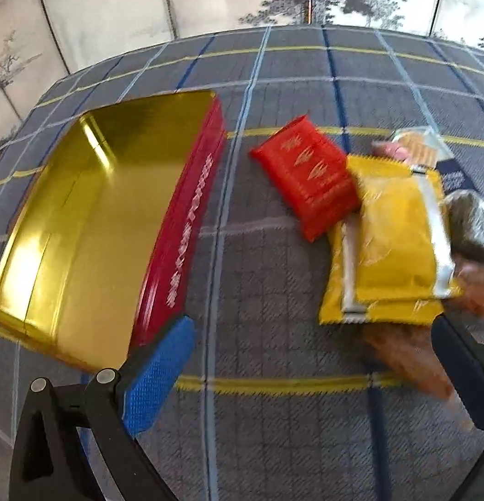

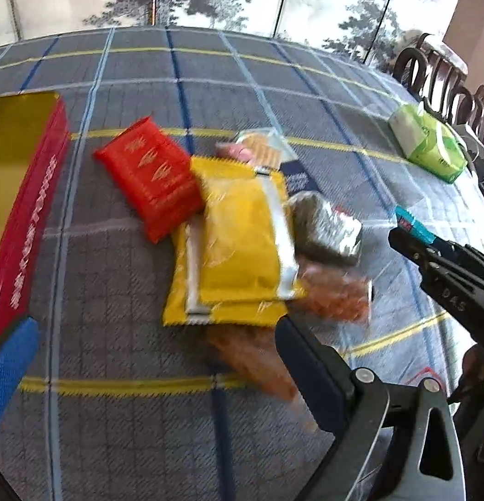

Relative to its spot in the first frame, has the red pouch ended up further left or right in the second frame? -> Left.
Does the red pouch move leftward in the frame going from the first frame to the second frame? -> Yes.
